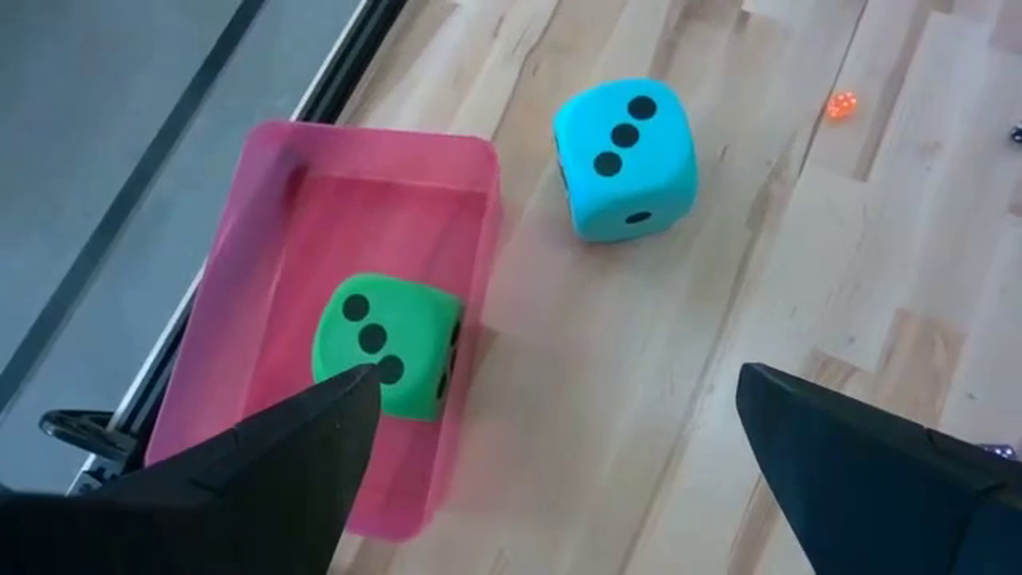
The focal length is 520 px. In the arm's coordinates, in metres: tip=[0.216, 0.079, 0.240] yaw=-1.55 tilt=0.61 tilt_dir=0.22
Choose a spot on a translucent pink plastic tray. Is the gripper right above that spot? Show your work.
Translucent pink plastic tray: pixel (356, 200)
Spot straight below the gripper: (583, 411)
Offset right in the image ≈ -0.176 m
Offset up in the image ≈ 0.166 m
Image right, in the arm's axes = (cos(yaw), sin(yaw)) = (cos(-1.55), sin(-1.55)) = (0.021, -1.000)
Image up, in the arm's axes = (-sin(yaw), cos(yaw)) = (1.000, 0.021)
Move = offset right × image right + offset up × image up = -0.176 × (0.021, -1.000) + 0.166 × (1.000, 0.021) = (0.162, 0.179) m
Target = tip + move = (0.216, 0.079) + (0.162, 0.179) = (0.378, 0.258) m
Length of the move = √(0.162² + 0.179²) = 0.241 m
Lined up (within 0.02 m)? 0.241 ≥ 0.02, so no
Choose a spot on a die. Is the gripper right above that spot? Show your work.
Die: pixel (623, 133)
Spot straight below the gripper: (583, 411)
Offset right in the image ≈ 0.031 m
Offset up in the image ≈ 0.163 m
Image right, in the arm's axes = (cos(yaw), sin(yaw)) = (cos(-1.55), sin(-1.55)) = (0.021, -1.000)
Image up, in the arm's axes = (-sin(yaw), cos(yaw)) = (1.000, 0.021)
Move = offset right × image right + offset up × image up = 0.031 × (0.021, -1.000) + 0.163 × (1.000, 0.021) = (0.164, -0.028) m
Target = tip + move = (0.216, 0.079) + (0.164, -0.028) = (0.380, 0.051) m
Length of the move = √(0.164² + (-0.028)²) = 0.166 m
Lined up (within 0.02 m)? 0.166 ≥ 0.02, so no
